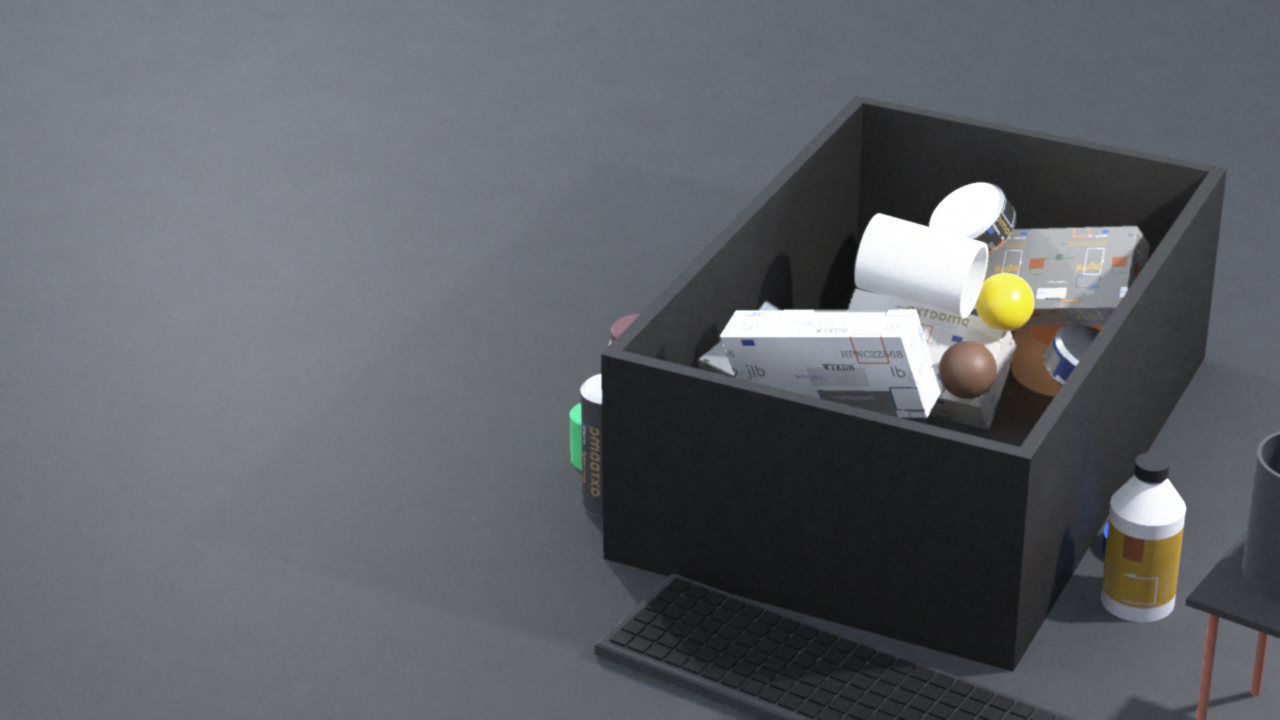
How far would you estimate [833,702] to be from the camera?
233.6cm

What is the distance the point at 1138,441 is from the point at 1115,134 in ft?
2.492

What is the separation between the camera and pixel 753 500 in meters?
2.440

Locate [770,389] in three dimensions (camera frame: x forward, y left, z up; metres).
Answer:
(2.387, -0.113, -0.026)

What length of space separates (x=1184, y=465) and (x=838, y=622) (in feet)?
1.442

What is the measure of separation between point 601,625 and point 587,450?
19.2 centimetres

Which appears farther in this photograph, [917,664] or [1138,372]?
[1138,372]

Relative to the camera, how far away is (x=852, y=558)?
242.1 centimetres

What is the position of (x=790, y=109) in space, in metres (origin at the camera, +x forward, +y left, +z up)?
(3.390, -0.185, 0.309)

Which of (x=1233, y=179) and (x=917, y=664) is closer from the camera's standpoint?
(x=917, y=664)

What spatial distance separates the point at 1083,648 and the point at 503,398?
0.682 metres

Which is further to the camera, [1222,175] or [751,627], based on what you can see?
[1222,175]

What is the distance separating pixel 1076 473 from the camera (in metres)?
2.451

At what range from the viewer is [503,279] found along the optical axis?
3017 mm

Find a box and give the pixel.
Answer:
(837, 357)

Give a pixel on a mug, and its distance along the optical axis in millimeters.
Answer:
(921,265), 2631 millimeters

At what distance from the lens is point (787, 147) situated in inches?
129.84

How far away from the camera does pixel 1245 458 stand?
8.848ft

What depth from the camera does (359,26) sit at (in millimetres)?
3614
